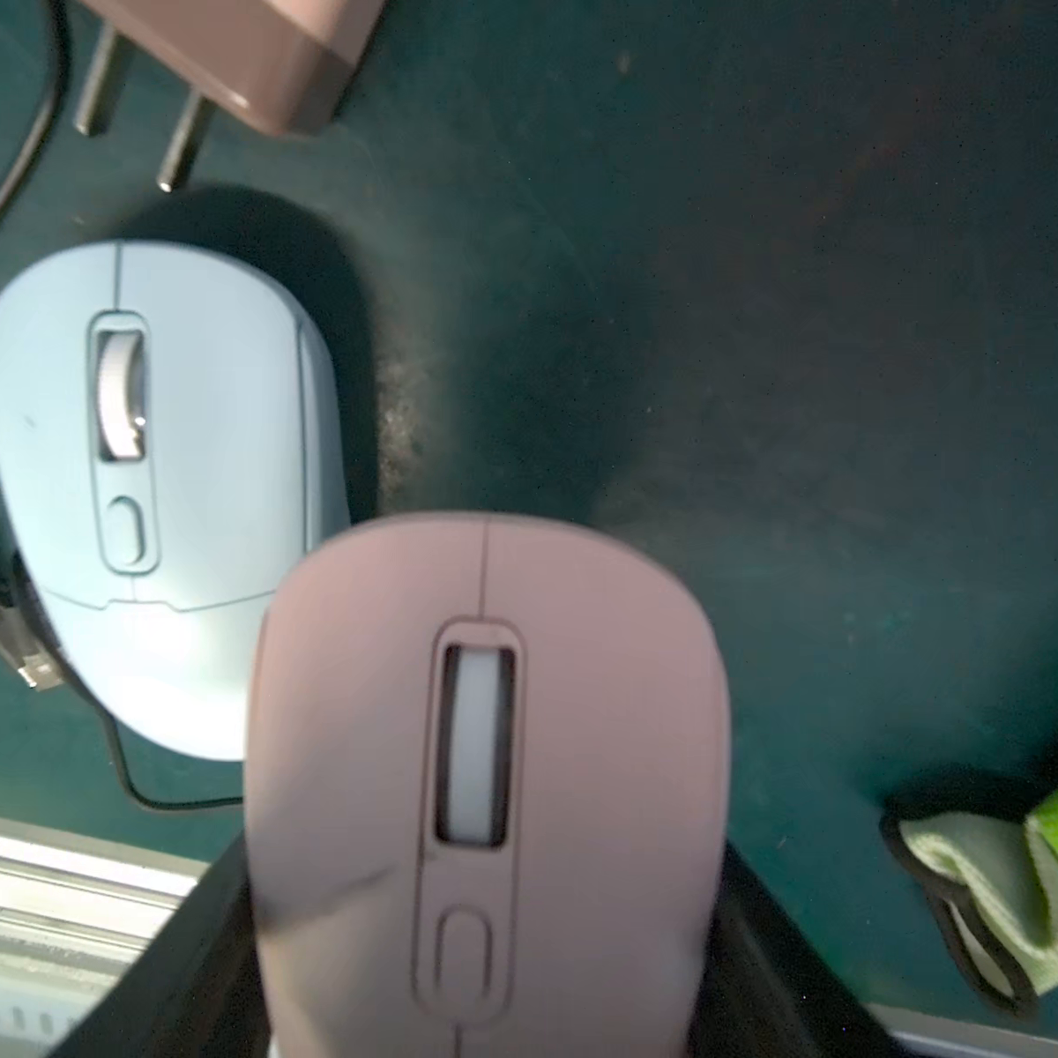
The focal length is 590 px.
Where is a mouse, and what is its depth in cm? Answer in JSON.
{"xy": [488, 765], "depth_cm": 6.8}
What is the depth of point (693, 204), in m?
0.10
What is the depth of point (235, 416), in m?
0.10
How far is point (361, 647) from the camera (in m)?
0.07
